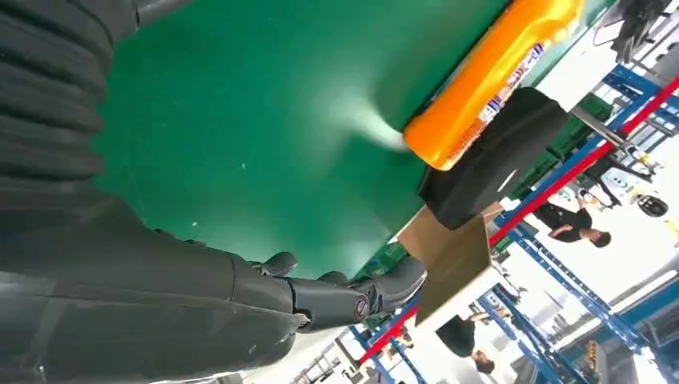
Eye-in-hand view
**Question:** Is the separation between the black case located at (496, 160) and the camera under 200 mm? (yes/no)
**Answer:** No

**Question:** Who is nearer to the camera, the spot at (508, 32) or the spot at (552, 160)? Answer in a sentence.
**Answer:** The spot at (508, 32) is closer to the camera.

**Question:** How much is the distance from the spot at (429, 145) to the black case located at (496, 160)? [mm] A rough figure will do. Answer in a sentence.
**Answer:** The distance is about 192 mm.

